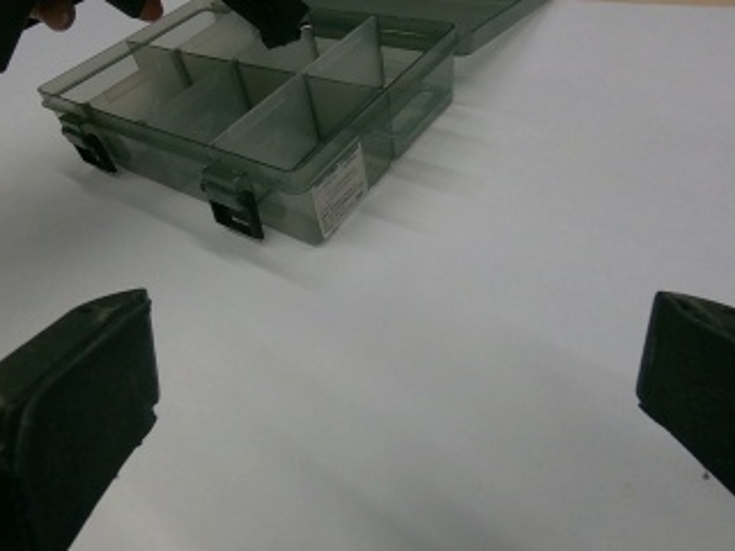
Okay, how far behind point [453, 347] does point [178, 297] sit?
about 1.3 inches
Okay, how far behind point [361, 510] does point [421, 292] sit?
about 1.9 inches
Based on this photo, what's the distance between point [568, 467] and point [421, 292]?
about 3.1 inches
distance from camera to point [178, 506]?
about 6.0 inches
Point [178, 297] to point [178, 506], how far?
about 3.4 inches
